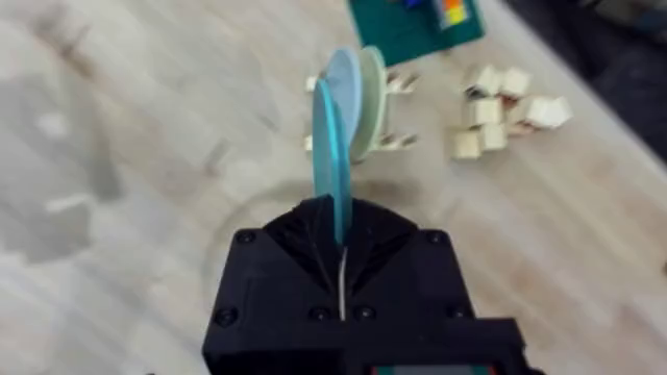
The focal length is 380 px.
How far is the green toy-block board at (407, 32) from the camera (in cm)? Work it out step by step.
True span ~ 16.5 cm
Endpoints: (359, 32), (484, 32)
Apparent span = 484 - 359 = 125 px
Depth = focal length * true span / apparent span = 380 * 16.5 / 125 = 50.2 cm
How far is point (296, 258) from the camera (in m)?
0.138
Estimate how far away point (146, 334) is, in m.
0.419
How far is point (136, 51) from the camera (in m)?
0.422
